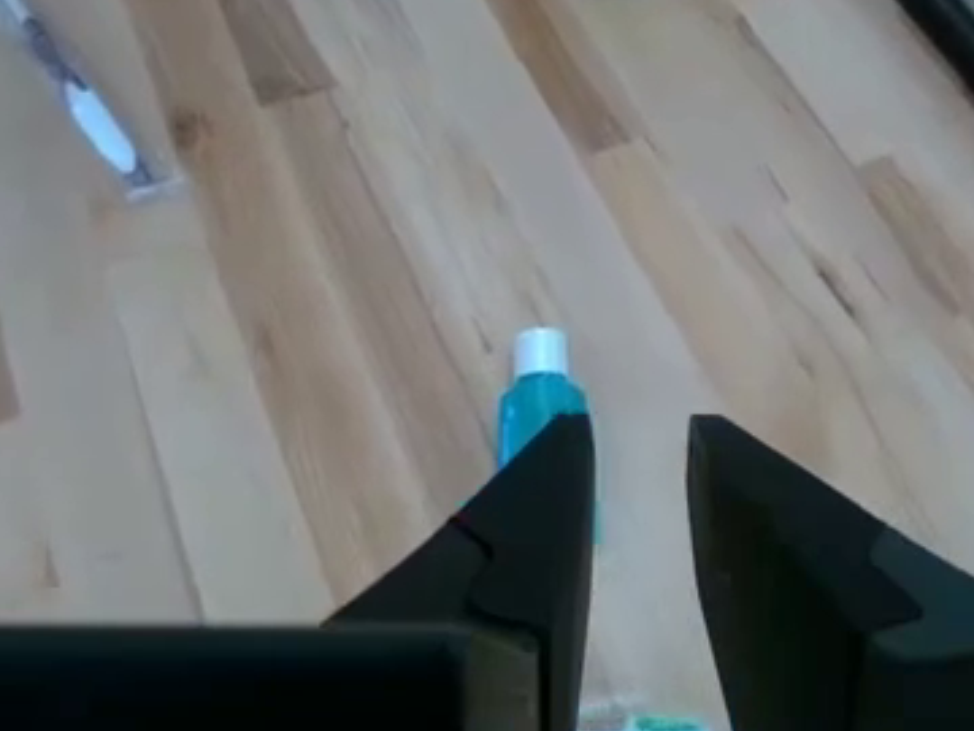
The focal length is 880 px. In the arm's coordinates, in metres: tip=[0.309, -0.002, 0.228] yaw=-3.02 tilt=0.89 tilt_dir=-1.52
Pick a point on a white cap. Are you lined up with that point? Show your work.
White cap: pixel (542, 345)
Going straight down, the gripper lands at: (521, 686)
Offset right in the image ≈ 0.003 m
Offset up in the image ≈ 0.126 m
Image right, in the arm's axes = (cos(yaw), sin(yaw)) = (cos(-3.02), sin(-3.02)) = (-0.993, -0.121)
Image up, in the arm's axes = (-sin(yaw), cos(yaw)) = (0.121, -0.993)
Move = offset right * image right + offset up * image up = 0.003 * (-0.993, -0.121) + 0.126 * (0.121, -0.993) = (0.012, -0.125) m
Target = tip + move = (0.309, -0.002) + (0.012, -0.125) = (0.321, -0.127) m
Length of the move = sqrt(0.012^2 + (-0.125)^2) = 0.126 m
Lined up (within 0.02 m)? 0.126 >= 0.02, so no
